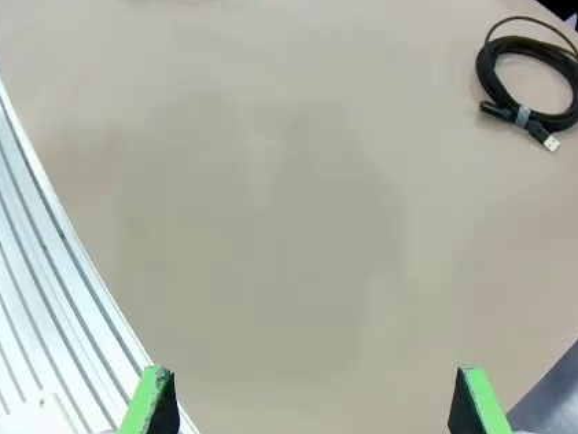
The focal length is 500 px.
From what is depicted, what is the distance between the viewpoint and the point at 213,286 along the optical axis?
0.413 meters

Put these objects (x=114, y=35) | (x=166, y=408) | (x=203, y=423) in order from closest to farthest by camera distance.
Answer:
(x=166, y=408) → (x=203, y=423) → (x=114, y=35)

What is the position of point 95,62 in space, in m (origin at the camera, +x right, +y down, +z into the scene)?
(-0.231, -0.187, 0.546)

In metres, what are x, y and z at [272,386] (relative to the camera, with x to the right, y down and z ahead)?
(-0.013, 0.132, 0.373)

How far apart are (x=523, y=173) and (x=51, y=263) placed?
22.35 inches

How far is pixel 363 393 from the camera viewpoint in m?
0.366

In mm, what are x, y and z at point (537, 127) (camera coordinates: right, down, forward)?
(244, -92, 443)

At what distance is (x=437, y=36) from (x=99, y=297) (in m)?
0.501

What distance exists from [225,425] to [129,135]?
30.0 centimetres

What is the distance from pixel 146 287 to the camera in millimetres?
418

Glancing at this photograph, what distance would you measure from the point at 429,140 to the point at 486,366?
8.47 inches

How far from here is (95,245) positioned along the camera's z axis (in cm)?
44.0

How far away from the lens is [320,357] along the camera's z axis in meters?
0.381

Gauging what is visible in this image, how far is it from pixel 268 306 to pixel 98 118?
11.11 inches

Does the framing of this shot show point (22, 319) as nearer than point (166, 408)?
No

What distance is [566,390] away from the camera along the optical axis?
1.147 metres

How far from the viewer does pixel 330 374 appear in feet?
1.228

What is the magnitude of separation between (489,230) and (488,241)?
0.011 m

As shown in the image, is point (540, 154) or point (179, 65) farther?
point (179, 65)

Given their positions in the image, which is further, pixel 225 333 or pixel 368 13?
pixel 368 13

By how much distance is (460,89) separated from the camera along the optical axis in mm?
484

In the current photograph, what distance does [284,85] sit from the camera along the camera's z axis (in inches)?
19.72

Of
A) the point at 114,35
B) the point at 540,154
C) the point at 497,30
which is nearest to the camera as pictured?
the point at 540,154
